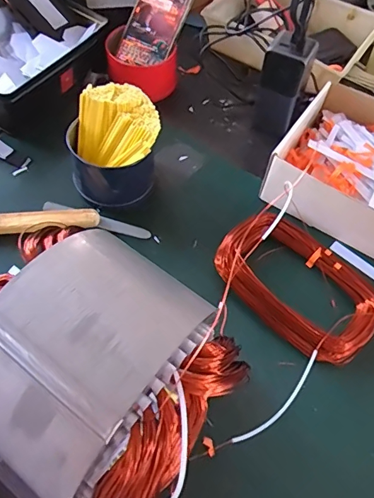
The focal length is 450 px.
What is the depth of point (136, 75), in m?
0.619
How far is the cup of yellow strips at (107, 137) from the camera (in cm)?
53.0
